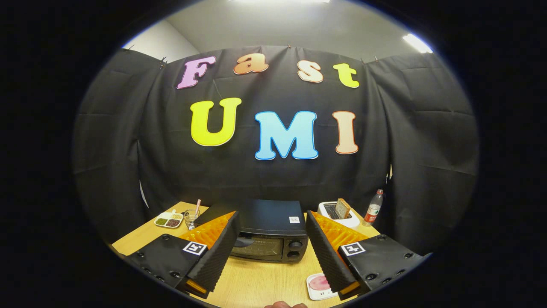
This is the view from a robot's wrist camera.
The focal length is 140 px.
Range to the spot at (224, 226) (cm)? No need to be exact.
10 centimetres
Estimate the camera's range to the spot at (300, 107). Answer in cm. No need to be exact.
73 centimetres
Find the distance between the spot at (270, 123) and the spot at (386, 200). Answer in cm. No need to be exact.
104 centimetres
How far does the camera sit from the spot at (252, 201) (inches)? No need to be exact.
20 inches
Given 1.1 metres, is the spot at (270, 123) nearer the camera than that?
yes
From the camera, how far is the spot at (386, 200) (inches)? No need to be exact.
29 inches
